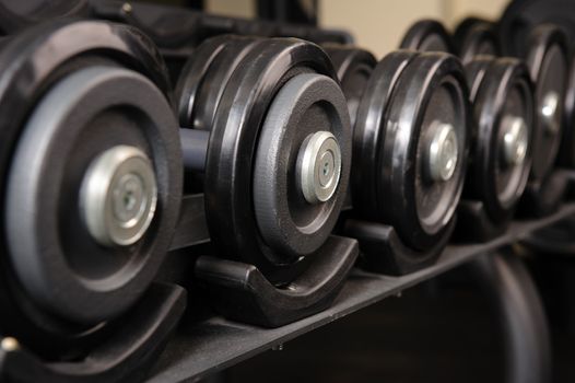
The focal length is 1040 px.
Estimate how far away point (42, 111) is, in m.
0.624
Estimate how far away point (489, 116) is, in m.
1.089
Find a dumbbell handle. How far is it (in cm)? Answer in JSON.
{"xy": [194, 148], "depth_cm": 81.9}
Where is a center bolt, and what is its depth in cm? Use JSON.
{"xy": [118, 196], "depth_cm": 64.8}
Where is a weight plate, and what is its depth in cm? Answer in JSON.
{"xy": [60, 185], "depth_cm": 62.6}
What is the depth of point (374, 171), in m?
0.934
